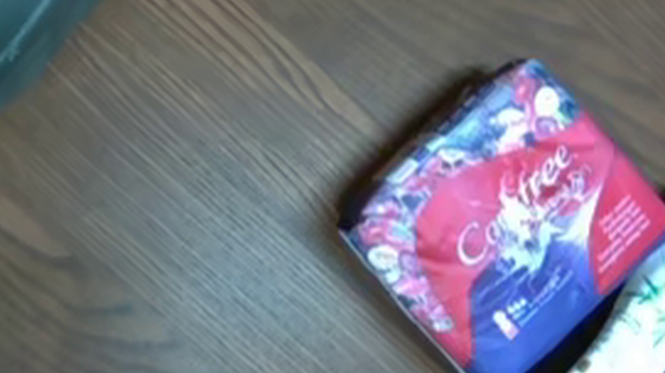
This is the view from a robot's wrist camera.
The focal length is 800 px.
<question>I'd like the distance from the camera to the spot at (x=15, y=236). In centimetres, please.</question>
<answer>It's roughly 39.2 centimetres from the lens.</answer>
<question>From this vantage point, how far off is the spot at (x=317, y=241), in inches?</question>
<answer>It's about 17.3 inches away.</answer>
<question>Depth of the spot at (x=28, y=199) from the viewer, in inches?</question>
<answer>Its depth is about 15.5 inches.</answer>
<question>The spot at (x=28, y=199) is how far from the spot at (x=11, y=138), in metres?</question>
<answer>0.033 metres or so.</answer>
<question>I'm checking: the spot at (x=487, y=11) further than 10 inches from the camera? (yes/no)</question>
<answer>yes</answer>
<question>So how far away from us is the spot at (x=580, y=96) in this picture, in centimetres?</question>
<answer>It's roughly 48.9 centimetres from the lens.</answer>
